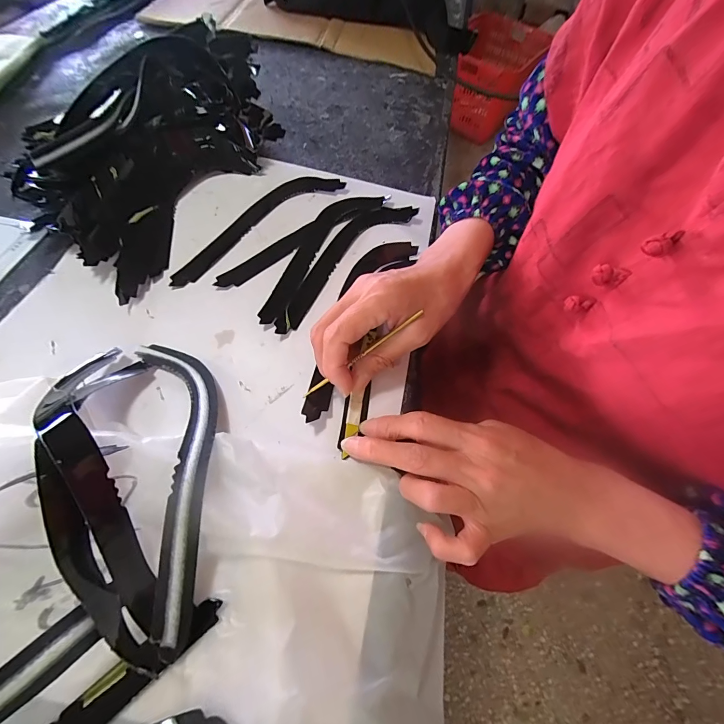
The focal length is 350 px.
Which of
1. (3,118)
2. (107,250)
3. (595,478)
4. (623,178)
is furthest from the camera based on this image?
(3,118)

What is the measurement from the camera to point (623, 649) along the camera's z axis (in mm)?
852

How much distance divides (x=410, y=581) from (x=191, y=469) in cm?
15.1

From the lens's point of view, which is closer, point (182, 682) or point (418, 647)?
point (182, 682)

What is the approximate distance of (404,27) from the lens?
59.6cm

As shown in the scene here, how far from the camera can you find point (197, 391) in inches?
9.78

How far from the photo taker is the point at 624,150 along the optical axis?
0.638 feet

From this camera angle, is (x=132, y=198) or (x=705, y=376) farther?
(x=132, y=198)

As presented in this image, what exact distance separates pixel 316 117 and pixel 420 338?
389mm

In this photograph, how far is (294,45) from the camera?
1.829ft

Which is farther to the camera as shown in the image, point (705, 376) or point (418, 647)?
point (418, 647)

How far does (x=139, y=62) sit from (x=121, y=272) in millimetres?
226

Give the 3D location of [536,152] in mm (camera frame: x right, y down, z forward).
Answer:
(156, -188, 315)

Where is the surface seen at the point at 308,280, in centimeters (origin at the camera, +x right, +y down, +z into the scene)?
(-4.9, -7.4, 32.1)

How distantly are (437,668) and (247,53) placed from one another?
55.1 cm

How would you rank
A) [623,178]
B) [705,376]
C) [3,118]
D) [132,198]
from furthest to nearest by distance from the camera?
[3,118] → [132,198] → [623,178] → [705,376]

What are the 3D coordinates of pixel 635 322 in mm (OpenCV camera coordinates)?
(157, -23, 201)

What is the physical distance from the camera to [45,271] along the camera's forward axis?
307mm

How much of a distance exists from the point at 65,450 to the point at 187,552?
82 mm

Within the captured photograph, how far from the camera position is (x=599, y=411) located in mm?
256

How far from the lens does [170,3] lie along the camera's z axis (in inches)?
25.55

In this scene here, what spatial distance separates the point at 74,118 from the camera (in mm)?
335

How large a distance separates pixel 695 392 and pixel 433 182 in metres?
0.35
